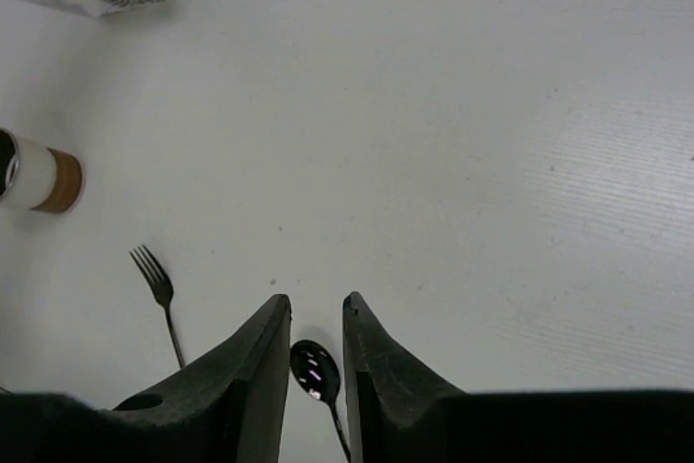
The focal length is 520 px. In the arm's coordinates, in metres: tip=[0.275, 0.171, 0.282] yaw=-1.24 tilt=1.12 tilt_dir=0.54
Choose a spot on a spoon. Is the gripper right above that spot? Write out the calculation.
Spoon: pixel (315, 371)
Going straight down, the gripper lands at: (466, 323)
Gap right in the picture ≈ -0.115 m
Gap up in the picture ≈ -0.033 m
Picture right, in the arm's axes = (cos(yaw), sin(yaw)) = (cos(-1.24), sin(-1.24)) = (0.325, -0.946)
Picture up, in the arm's axes = (-sin(yaw), cos(yaw)) = (0.946, 0.325)
Move = gap right × picture right + gap up × picture up = -0.115 × (0.325, -0.946) + (-0.033) × (0.946, 0.325) = (-0.069, 0.098) m
New position = tip + move = (0.275, 0.171) + (-0.069, 0.098) = (0.206, 0.269) m
Distance to move = √((-0.069)² + 0.098²) = 0.120 m
Lined up (within 0.02 m)? 0.120 ≥ 0.02, so no
